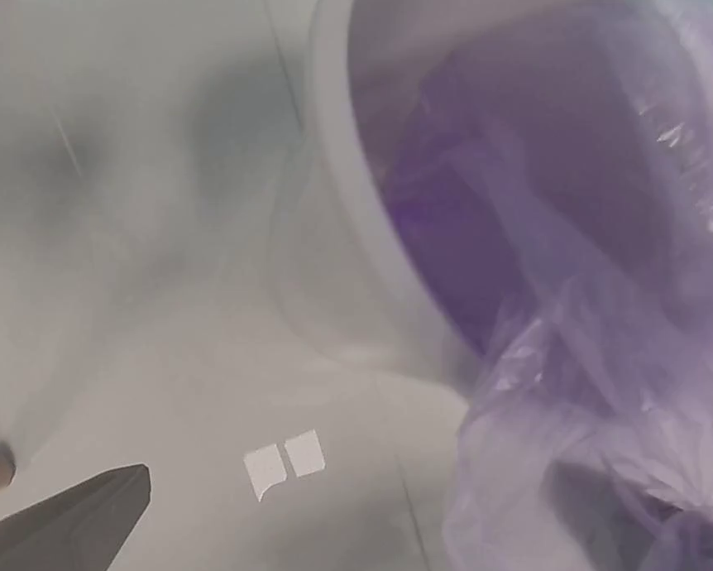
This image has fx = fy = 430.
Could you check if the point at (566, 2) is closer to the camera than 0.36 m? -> yes
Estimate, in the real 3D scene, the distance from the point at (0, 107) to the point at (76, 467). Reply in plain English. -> From the point at (0, 107) to the point at (76, 467) it is 0.287 m.
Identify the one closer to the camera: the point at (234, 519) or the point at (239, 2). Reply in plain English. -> Weighing the point at (234, 519) against the point at (239, 2) for camera distance, the nearer is the point at (234, 519).
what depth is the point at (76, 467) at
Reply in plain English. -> Seen from the camera, the point at (76, 467) lies at a depth of 0.257 m.
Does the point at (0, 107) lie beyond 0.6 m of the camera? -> no
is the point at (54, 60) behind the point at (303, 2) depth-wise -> no
